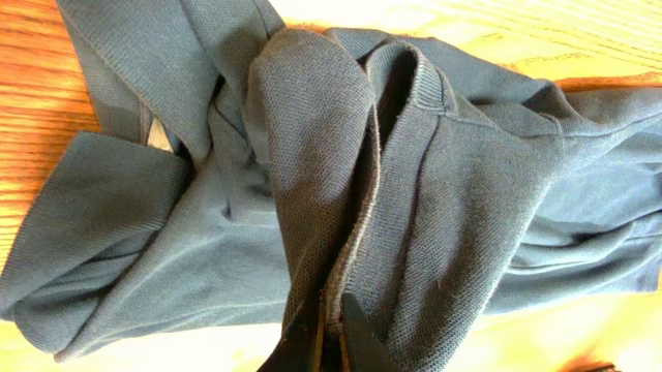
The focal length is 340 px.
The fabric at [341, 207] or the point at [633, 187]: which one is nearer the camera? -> the fabric at [341, 207]
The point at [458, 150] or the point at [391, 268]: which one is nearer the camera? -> the point at [391, 268]
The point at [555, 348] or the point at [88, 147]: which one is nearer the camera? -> the point at [88, 147]
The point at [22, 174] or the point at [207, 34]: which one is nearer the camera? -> the point at [207, 34]
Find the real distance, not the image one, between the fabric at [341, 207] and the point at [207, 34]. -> approx. 10.1 centimetres
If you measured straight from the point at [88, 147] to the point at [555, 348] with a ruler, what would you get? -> approx. 64.5 centimetres
